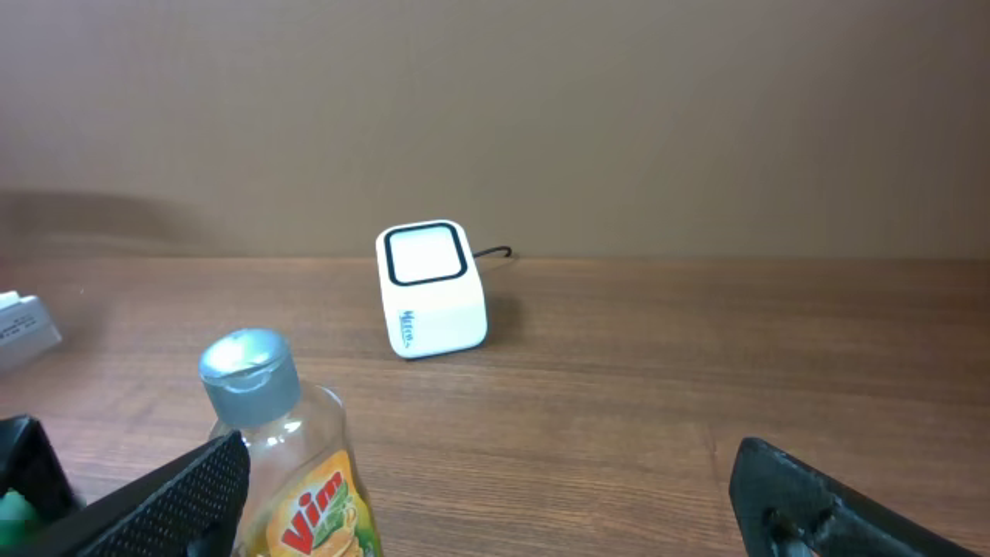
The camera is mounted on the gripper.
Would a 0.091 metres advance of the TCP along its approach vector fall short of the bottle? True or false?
False
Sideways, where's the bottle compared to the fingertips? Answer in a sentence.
The side offset from the fingertips to the bottle works out to 0.070 metres to the left.
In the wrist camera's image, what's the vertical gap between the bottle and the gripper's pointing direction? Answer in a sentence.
From the hand camera's perspective, the bottle is offset from the gripper centerline by 0.089 metres down.
